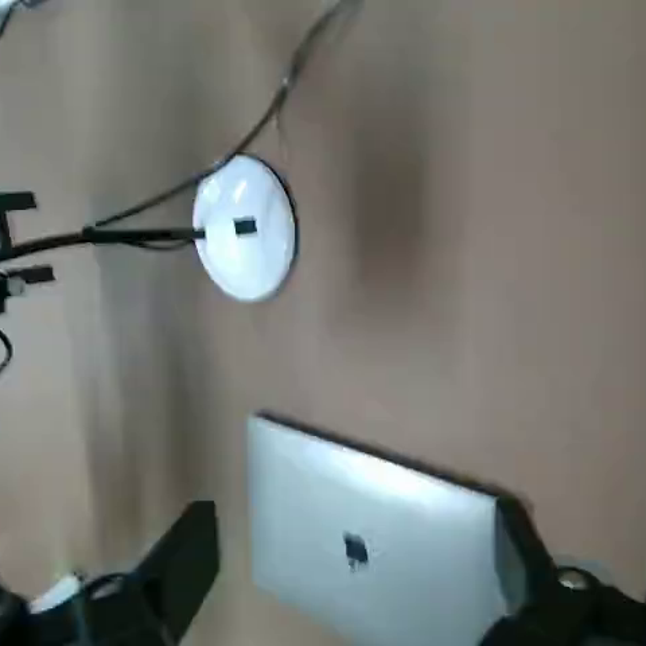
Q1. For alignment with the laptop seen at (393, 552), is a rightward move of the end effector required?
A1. yes

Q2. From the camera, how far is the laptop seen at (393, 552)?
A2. 18.4 in

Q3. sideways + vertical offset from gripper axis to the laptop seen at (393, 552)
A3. 0.5 in right, then 7.3 in down

